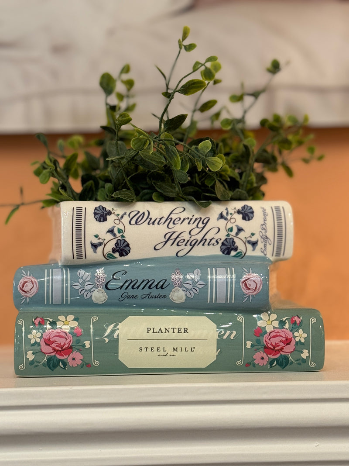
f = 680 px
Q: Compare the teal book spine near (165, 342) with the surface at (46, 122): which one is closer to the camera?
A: It's the teal book spine near (165, 342).
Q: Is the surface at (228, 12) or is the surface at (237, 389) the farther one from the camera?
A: The surface at (228, 12), it's more distant.
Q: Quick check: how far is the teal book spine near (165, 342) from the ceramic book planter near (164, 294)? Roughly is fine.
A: They're about 28 millimeters apart.
